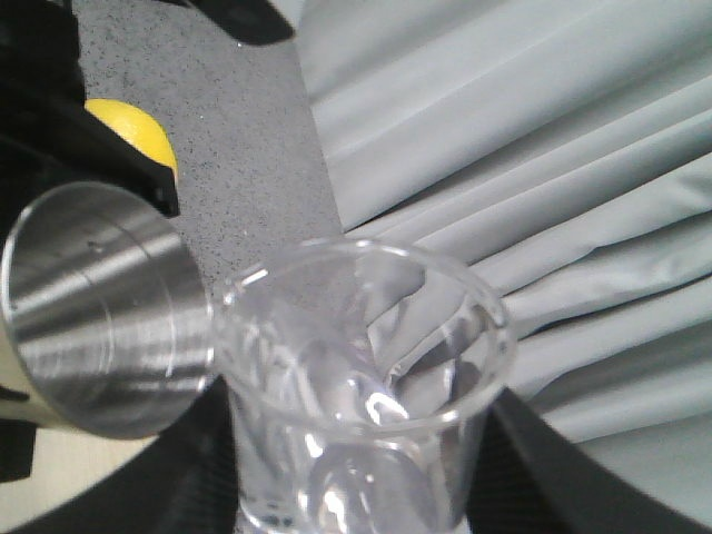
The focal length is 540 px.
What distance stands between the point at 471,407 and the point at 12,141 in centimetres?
11.8

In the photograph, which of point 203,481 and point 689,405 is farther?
point 689,405

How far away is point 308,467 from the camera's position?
93mm

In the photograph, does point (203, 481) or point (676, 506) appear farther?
point (676, 506)

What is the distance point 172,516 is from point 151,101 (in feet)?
1.406

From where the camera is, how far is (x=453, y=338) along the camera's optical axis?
0.522 feet

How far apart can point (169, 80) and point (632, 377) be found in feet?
1.604

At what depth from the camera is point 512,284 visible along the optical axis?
0.539 meters

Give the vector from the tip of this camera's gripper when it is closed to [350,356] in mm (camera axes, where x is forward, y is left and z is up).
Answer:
(24, 3, 6)

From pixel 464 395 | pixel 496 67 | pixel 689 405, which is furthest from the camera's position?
pixel 496 67

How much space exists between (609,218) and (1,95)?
0.493 meters

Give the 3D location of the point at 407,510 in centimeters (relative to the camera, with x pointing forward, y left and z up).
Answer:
(9.6, -0.8, -4.5)

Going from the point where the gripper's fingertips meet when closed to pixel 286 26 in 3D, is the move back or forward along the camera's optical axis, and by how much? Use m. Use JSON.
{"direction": "forward", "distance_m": 0.019}

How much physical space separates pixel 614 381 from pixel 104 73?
0.502m

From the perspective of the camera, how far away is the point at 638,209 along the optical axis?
1.639 feet

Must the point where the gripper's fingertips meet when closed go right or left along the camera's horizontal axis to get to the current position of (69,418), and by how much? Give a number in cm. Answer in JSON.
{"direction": "left", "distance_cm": 4.7}

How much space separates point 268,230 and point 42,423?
1.395 feet

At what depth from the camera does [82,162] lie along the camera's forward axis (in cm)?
15.7

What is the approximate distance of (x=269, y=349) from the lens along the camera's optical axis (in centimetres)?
12.5

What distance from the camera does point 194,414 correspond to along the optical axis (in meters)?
0.090

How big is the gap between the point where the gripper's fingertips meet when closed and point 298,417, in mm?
28

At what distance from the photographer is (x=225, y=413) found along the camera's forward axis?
0.090 m

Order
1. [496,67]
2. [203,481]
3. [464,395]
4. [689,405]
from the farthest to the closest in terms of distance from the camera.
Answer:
1. [496,67]
2. [689,405]
3. [464,395]
4. [203,481]

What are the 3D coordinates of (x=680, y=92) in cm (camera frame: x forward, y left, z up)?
(50.5, -29.5, 14.9)

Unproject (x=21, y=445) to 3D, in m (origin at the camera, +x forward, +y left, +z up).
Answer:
(0.126, 0.078, -0.044)

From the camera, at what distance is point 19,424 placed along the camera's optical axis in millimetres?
123

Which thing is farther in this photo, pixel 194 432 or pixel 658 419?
pixel 658 419
